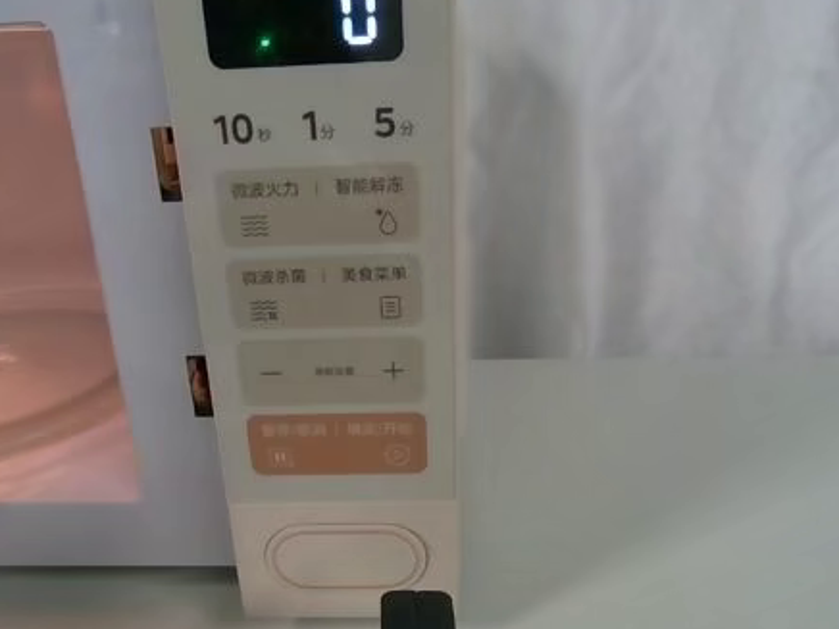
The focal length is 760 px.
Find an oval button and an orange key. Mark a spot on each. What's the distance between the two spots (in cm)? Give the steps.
Oval button: at (345, 558), depth ≈ 27.0 cm
Orange key: at (339, 441), depth ≈ 25.1 cm
Gap across the image ≈ 4.4 cm
Depth gap = 27.0 - 25.1 = 1.9 cm
Straight-line distance = √(gap across the image² + depth gap²) = √(4.4² + 1.9²) = 4.8 cm
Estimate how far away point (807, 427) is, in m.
0.420
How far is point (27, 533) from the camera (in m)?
0.307
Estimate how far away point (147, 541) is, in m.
0.302
